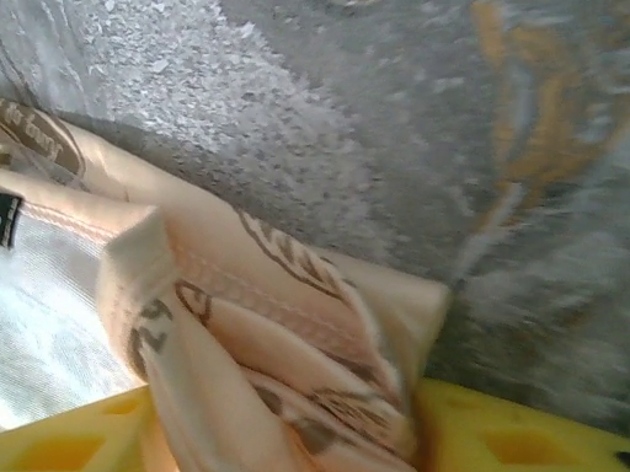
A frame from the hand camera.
depth reading for the point at (606, 422): 0.08 m
the point at (491, 84) z-depth: 0.07 m
distance from camera to the point at (144, 294): 0.09 m
the point at (571, 11) range from camera: 0.06 m
measured distance the point at (571, 188) to the point at (144, 294): 0.07 m
distance camera to the point at (571, 188): 0.07 m
